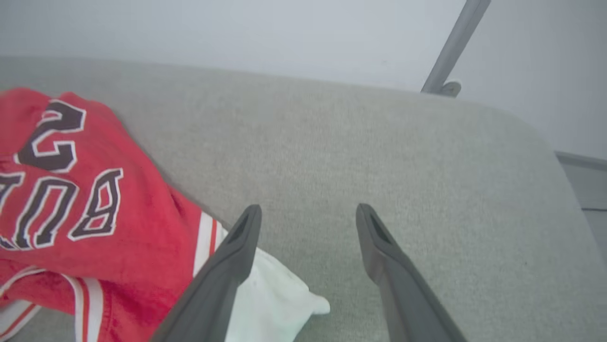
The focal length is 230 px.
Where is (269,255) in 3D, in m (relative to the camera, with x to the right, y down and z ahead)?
(-0.031, 0.074, 0.208)

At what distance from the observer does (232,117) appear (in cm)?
30.0

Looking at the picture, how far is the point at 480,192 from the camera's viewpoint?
0.263 m

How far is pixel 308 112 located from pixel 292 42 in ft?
0.796

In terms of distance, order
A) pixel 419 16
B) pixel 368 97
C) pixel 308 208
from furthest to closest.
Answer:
pixel 419 16
pixel 368 97
pixel 308 208

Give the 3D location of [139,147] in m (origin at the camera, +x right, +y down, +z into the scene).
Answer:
(-0.186, -0.027, 0.265)

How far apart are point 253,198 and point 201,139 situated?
0.101 meters

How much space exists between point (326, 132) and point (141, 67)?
1.043 feet

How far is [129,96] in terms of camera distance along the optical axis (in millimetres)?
322

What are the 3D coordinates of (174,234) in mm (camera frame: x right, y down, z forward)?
(-110, 53, 199)

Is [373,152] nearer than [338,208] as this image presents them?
No

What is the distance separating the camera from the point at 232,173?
0.252 metres

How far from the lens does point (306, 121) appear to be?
307 millimetres

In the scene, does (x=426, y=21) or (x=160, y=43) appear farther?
(x=160, y=43)

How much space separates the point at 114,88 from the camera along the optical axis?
335mm

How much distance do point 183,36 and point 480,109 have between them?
566mm

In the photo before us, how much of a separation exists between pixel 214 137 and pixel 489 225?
1.027 feet

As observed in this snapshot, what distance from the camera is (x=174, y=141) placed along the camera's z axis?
0.892 feet

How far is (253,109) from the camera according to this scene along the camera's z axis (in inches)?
12.31

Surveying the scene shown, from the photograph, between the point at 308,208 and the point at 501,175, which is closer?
the point at 308,208

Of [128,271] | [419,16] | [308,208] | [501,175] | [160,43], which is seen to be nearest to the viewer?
[128,271]

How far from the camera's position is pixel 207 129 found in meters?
0.285

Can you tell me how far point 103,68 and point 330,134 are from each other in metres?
0.386
